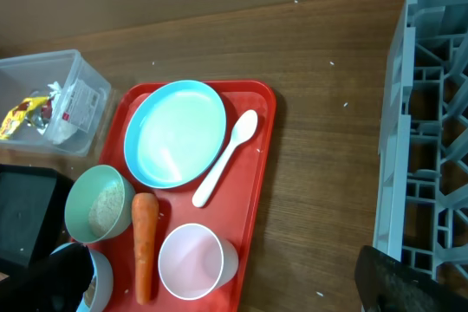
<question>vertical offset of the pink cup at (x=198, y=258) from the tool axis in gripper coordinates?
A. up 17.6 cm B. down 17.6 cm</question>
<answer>B</answer>
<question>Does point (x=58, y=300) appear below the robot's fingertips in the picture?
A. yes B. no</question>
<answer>A</answer>
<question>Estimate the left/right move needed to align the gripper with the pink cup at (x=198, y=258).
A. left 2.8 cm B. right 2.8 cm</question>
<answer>A</answer>
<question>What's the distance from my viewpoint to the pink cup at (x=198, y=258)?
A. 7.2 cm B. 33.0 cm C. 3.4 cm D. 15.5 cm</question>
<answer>B</answer>
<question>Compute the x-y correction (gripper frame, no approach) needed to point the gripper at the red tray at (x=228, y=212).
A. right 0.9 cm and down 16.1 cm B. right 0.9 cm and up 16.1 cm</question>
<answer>A</answer>
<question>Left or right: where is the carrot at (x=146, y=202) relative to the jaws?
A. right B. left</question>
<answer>B</answer>
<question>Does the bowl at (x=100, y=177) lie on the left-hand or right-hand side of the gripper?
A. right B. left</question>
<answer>B</answer>
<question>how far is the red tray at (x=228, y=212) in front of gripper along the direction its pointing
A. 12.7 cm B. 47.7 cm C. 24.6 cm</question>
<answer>C</answer>
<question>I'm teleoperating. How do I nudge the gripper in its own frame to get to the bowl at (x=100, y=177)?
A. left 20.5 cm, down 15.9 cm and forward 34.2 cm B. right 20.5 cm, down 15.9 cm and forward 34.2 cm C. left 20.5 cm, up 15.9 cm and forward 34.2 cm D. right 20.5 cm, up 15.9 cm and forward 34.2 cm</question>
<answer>A</answer>
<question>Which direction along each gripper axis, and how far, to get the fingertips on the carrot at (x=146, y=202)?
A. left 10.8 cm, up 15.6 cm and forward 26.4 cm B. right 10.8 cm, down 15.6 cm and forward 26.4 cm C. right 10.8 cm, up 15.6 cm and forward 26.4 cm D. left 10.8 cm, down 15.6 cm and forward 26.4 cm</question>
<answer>D</answer>
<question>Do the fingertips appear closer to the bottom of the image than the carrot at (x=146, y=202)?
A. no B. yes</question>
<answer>B</answer>
